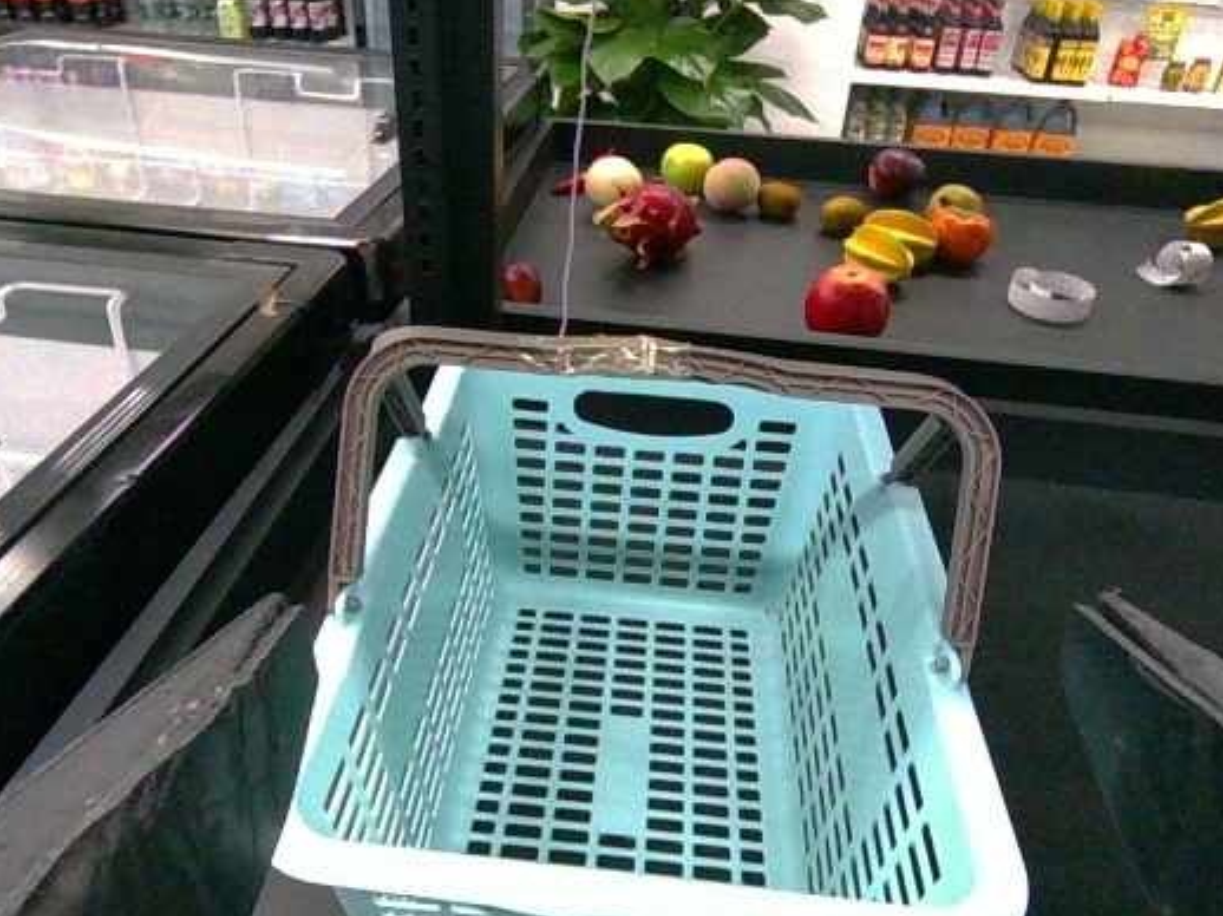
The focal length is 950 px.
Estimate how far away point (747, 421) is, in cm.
64.4
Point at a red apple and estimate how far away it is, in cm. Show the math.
Pixel: (846, 296)
Edges: (809, 296), (889, 303)
Apparent span = sqrt((889 - 809)^2 + (303 - 296)^2) = 80 px
Real span ≈ 9.0 cm
Distance from the camera = focal length * real span / apparent span = 950 * 9.0 / 80 = 106.9 cm
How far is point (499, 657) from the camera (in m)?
0.668
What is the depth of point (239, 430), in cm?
69.3
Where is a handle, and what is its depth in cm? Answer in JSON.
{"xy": [411, 348], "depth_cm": 41.6}
